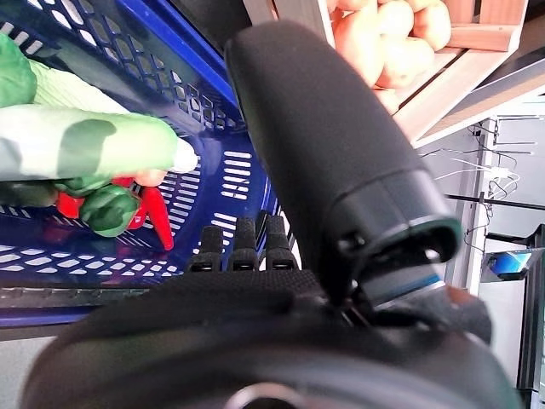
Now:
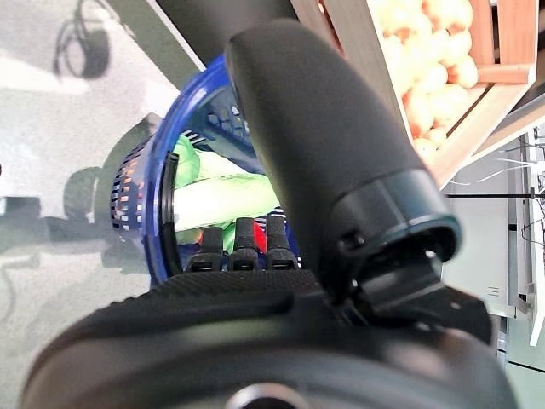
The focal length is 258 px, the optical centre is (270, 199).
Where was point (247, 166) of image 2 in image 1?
[127, 108]
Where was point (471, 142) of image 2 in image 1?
[426, 117]
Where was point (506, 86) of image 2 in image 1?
[480, 53]
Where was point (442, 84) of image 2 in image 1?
[405, 31]
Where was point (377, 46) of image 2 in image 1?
out of view
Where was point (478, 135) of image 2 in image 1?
[436, 108]
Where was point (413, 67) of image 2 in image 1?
out of view
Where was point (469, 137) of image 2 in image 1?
[425, 110]
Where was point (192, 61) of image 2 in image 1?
out of view
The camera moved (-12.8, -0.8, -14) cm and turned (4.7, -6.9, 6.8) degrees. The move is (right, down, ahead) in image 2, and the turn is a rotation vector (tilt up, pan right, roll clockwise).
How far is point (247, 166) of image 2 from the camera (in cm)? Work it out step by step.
Match in image 1: (127, 108)
Lens distortion: small
With the camera's turn undone = (127, 108) rotated by (-4.7, 6.9, -6.8) degrees = (160, 150)
Shift in x = 160 - 247 = -87 px
Pixels from centre = 160 - 270 = -110 px
Depth = (focal length * move right - pixels from centre * move ahead) / shift = (258 * (-12.8) - (-110) * (-14)) / (-87) = (-3302.4 - 1540) / (-87) = -4842.4 / (-87) = 55.7 cm
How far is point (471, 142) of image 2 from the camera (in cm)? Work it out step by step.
Match in image 1: (426, 117)
Lens distortion: small
With the camera's turn undone = (426, 117) rotated by (-4.7, 6.9, -6.8) degrees = (456, 113)
Shift in y = 113 - 142 = -29 px
Pixels from centre = 113 - 199 = -86 px
Depth = (focal length * move down - pixels from centre * move ahead) / shift = (258 * (-0.8) - (-86) * (-14)) / (-29) = (-206.4 - 1204) / (-29) = -1410.4 / (-29) = 48.6 cm
